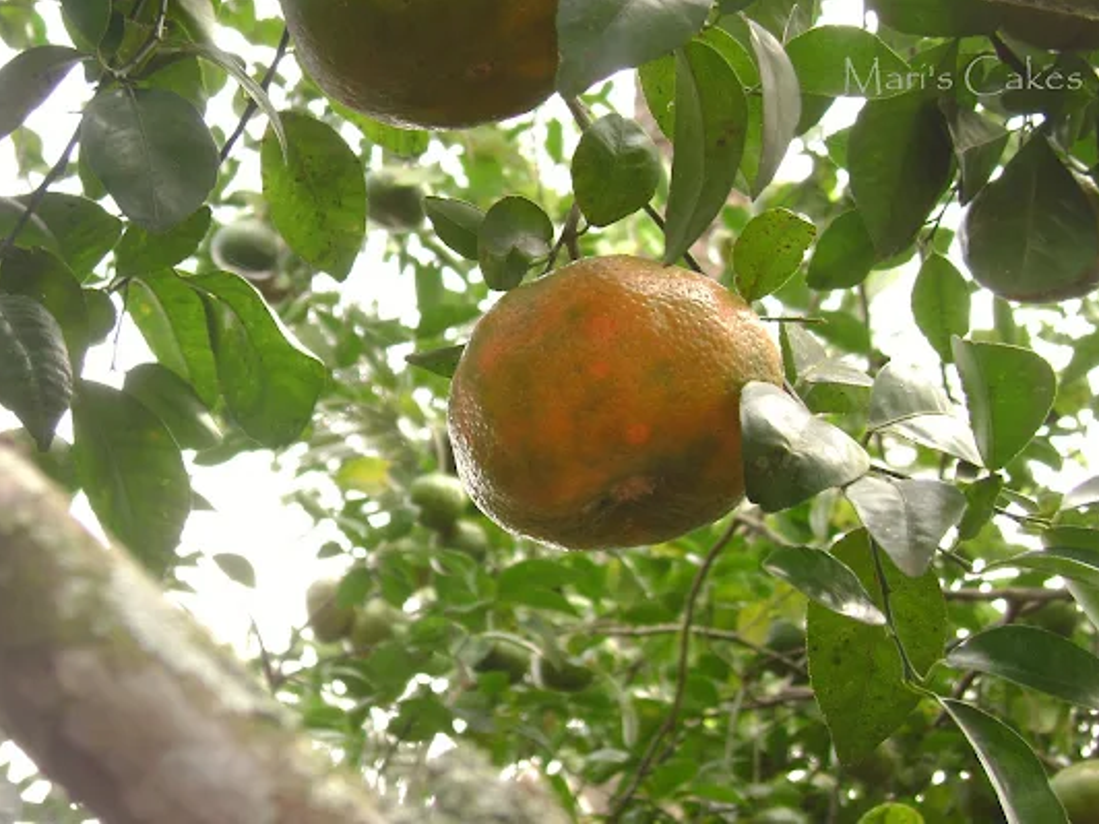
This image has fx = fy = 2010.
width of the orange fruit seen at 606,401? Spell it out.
Seventy-four millimetres.
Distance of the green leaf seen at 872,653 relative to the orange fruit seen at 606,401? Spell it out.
Ninety-seven millimetres.
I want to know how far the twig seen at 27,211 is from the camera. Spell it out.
Five hundred seven millimetres.
